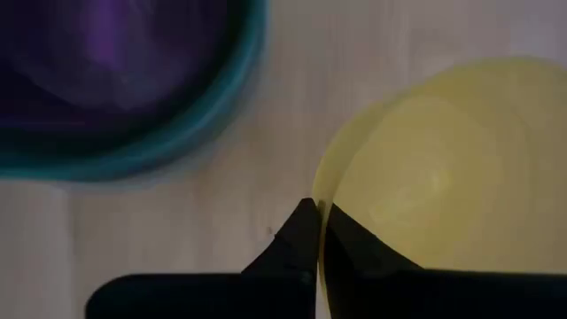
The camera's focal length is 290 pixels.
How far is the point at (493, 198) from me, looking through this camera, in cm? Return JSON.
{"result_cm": 13.8}
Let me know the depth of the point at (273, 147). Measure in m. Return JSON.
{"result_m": 0.216}
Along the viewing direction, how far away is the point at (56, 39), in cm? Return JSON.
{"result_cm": 19.2}
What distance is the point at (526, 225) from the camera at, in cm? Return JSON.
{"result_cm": 13.7}
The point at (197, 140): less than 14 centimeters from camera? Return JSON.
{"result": false}
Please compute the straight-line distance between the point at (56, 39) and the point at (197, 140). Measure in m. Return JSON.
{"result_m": 0.114}
